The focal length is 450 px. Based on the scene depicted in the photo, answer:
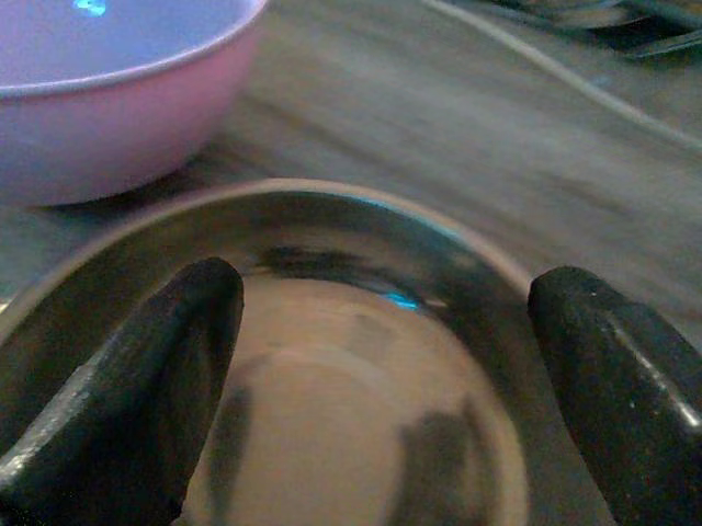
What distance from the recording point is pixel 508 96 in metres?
0.24

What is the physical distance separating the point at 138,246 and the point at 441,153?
0.428ft

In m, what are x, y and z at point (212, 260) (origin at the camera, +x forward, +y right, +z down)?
(0.097, -0.030, 0.001)

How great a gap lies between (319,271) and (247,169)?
55mm

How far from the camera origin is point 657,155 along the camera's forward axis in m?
0.22

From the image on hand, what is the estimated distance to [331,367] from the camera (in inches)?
4.98

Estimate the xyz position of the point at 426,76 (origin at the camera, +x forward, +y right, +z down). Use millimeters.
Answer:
(236, 41, -97)

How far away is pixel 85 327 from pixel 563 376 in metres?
0.11

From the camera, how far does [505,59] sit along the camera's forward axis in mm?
263

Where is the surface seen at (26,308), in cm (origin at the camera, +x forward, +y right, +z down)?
(9.7, -7.1, 1.1)

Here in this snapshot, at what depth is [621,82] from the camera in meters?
0.26

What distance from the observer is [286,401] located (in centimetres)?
11.9

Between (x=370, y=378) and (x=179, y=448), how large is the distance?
6.6cm

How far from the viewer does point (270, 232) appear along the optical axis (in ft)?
0.43

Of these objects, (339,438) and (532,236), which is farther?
(532,236)

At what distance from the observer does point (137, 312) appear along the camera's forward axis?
71 mm

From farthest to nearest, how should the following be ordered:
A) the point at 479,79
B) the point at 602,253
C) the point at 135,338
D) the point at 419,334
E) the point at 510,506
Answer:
the point at 479,79 > the point at 602,253 > the point at 419,334 > the point at 510,506 > the point at 135,338

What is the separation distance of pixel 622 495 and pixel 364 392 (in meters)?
0.07

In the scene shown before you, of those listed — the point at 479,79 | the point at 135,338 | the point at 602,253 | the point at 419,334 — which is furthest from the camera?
the point at 479,79

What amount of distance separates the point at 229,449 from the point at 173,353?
2.22 inches

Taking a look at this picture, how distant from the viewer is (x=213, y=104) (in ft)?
0.45

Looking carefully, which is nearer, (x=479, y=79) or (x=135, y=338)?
(x=135, y=338)

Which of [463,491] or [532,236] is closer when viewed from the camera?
[463,491]
